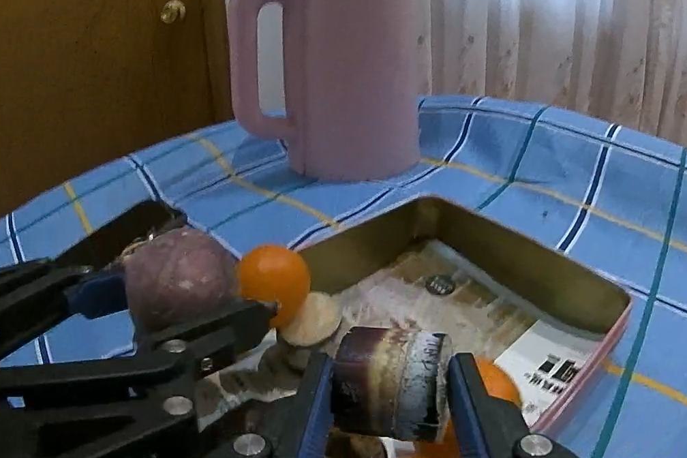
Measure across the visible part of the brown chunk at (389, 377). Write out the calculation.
Actual span ≈ 3.2 cm
Edge pixels: (383, 437), (395, 326)
Span in the image = √((395 − 383)² + (437 − 326)²) = 112 px
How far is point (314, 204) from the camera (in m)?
0.353
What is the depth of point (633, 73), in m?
1.080
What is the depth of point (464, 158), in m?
0.419
